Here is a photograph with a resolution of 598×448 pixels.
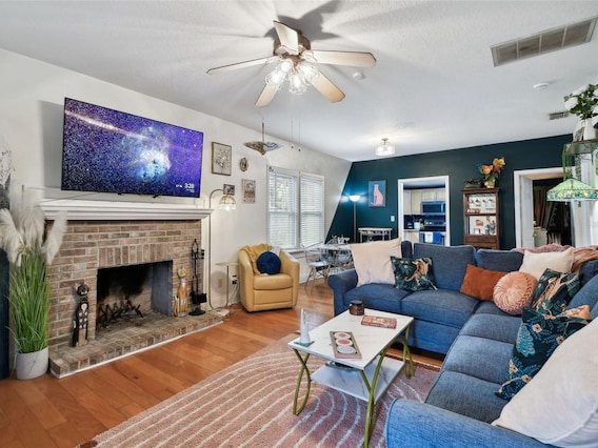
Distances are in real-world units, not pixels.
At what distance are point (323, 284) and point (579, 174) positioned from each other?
3888mm

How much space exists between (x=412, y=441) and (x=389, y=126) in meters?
4.33

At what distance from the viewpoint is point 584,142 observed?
297 centimetres

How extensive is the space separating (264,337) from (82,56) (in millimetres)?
3104

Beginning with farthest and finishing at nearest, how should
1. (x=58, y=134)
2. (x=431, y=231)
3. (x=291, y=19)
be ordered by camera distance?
(x=431, y=231) → (x=58, y=134) → (x=291, y=19)

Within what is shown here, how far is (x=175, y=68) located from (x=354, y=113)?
2.23 meters

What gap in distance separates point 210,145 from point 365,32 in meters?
2.53

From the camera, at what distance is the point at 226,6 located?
1960 millimetres

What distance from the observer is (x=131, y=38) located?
2.29 meters

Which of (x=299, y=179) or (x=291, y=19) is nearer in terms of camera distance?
(x=291, y=19)

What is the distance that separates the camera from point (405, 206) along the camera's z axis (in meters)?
8.76

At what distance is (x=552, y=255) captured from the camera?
2573mm

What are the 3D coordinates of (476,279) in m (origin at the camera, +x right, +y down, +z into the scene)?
(1.69, 0.53, 2.95)

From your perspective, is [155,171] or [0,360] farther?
[155,171]

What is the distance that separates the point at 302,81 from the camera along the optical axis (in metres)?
2.49

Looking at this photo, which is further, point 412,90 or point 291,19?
point 412,90

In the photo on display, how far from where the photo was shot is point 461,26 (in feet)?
7.37

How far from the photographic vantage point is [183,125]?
376 centimetres

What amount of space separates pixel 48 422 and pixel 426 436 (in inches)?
86.4

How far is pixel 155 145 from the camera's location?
3183 millimetres

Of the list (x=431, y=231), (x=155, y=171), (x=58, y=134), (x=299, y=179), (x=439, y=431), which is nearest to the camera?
(x=439, y=431)

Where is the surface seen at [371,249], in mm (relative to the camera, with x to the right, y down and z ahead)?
(822, 297, 3507)

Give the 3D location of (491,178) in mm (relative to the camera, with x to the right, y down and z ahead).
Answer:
(3489, -836, 5643)
